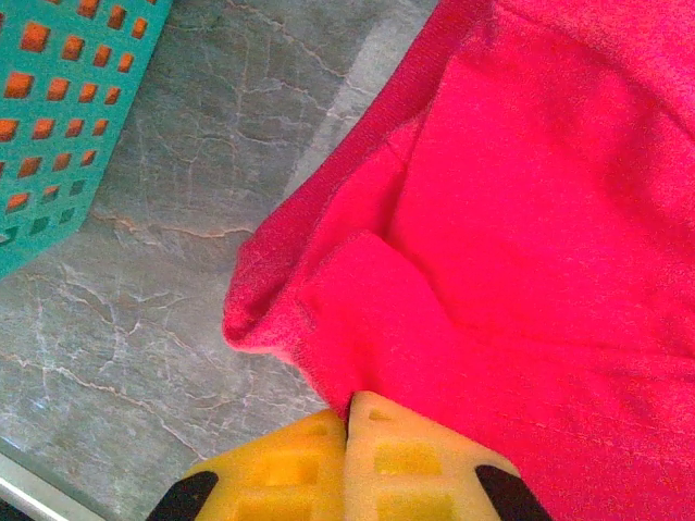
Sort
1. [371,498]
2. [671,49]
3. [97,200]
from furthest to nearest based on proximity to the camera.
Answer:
[97,200]
[671,49]
[371,498]

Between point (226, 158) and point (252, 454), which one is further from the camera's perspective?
point (226, 158)

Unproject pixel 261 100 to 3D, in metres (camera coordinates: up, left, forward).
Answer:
(0.053, 0.029, 0.141)

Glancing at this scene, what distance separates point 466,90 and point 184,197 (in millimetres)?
100

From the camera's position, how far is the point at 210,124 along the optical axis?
0.14 m

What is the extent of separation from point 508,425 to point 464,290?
0.05 meters

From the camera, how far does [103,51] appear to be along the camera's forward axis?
11.3 cm

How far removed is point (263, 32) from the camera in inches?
5.37

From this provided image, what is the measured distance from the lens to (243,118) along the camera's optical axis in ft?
0.47

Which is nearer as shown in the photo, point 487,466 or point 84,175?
point 487,466

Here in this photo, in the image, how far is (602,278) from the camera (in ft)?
0.41

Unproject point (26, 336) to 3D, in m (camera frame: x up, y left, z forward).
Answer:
(-0.032, 0.135, 0.176)

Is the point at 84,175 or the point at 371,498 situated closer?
the point at 371,498

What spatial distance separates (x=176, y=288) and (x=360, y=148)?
0.09 meters

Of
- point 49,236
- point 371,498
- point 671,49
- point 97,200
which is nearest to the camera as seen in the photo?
point 371,498

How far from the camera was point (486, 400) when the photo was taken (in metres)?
0.14

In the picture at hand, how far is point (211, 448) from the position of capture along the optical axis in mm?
173

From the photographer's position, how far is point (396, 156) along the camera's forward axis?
0.12m

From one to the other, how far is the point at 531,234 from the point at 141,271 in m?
0.14

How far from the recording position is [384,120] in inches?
5.06

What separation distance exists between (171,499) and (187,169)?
118 mm

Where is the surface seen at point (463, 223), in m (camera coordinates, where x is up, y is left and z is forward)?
(0.011, -0.034, 0.125)
